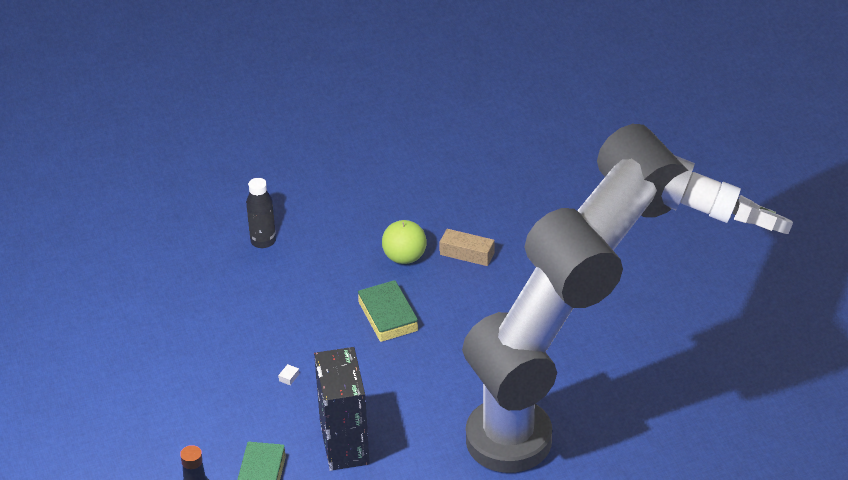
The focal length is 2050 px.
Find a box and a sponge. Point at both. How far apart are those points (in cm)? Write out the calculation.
Box: pixel (467, 247), depth ≈ 349.8 cm
Sponge: pixel (388, 310), depth ≈ 339.4 cm
Difference in the image plane ≈ 16.9 cm
Depth difference = 349.8 - 339.4 = 10.4 cm
Distance = sqrt(difference in the image plane^2 + depth difference^2) = sqrt(16.9^2 + 10.4^2) = 19.8 cm
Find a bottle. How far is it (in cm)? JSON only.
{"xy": [260, 214], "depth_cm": 350.3}
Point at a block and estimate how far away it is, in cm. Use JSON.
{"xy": [288, 374], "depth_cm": 331.1}
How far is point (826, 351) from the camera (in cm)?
333.9
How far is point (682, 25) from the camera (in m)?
4.003
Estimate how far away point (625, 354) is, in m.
3.345
